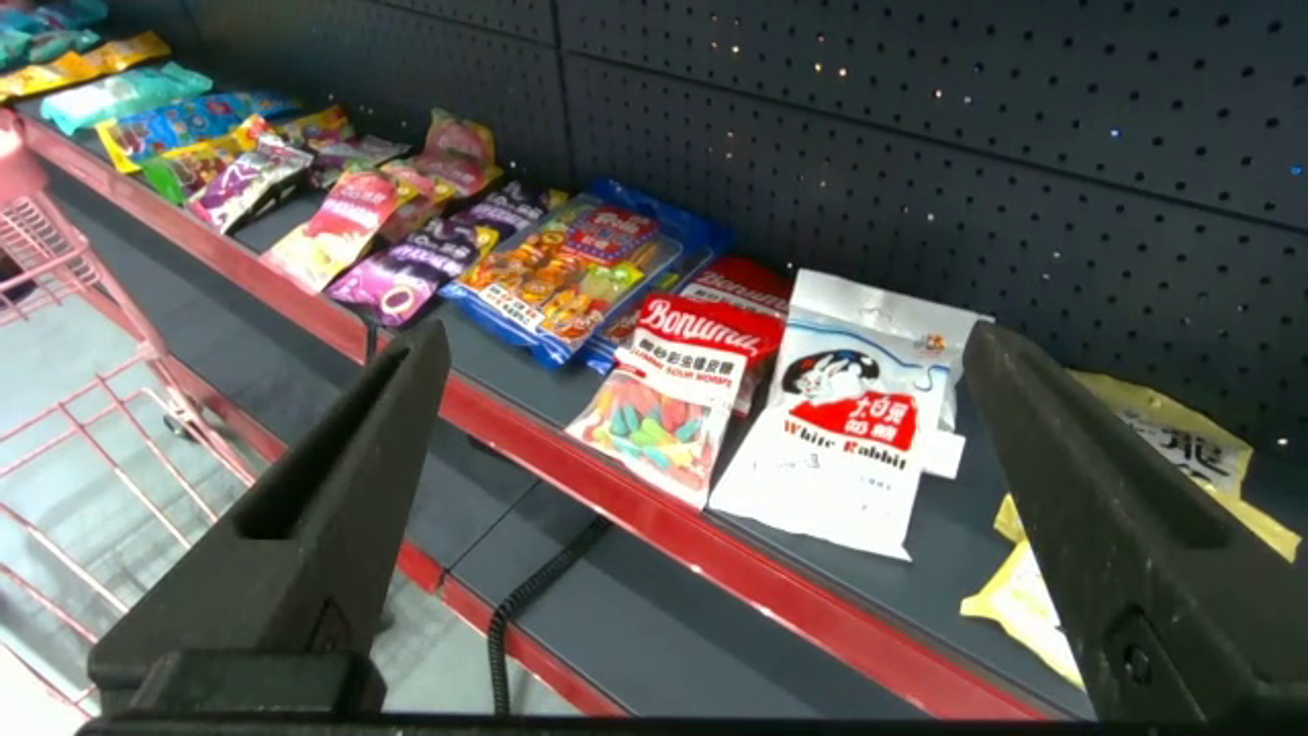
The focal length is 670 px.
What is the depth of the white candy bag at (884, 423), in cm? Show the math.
True span: about 14.1 cm
Endpoints: (772, 388), (959, 447)
Span in the image = sqrt((959 - 772)^2 + (447 - 388)^2) = 196 px
Depth = focal length * true span / span in the image = 670 * 14.1 / 196 = 48.2 cm
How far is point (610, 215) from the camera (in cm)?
68.9
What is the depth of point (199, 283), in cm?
133.7
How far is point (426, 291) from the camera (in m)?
0.651
